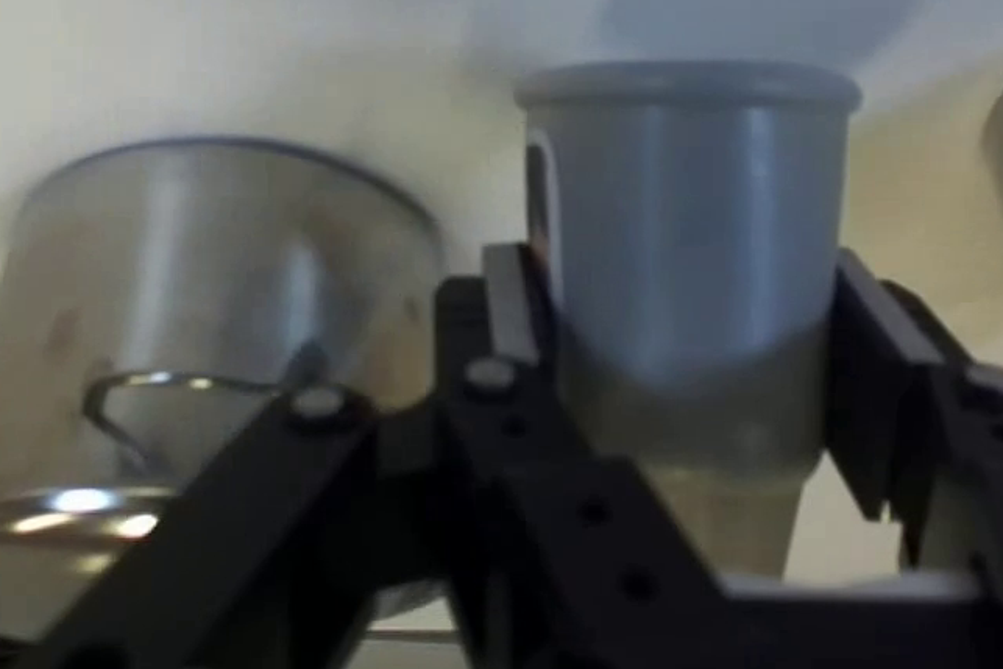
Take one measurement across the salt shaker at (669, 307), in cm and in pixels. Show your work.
Actual size ≈ 3.6 cm
Edges: (551, 295), (826, 325)
Apparent size = √((826 - 551)² + (325 - 295)²) = 277 px
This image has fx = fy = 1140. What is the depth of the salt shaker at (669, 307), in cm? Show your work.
Distance from the camera = focal length × actual size / apparent size = 1140 × 3.6 / 277 = 14.8 cm
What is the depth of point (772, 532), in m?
0.154
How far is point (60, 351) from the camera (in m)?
0.185
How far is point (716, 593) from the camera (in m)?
0.087
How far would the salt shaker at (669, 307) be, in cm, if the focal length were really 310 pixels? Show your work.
Distance from the camera = focal length × actual size / apparent size = 310 × 3.6 / 277 = 4.0 cm
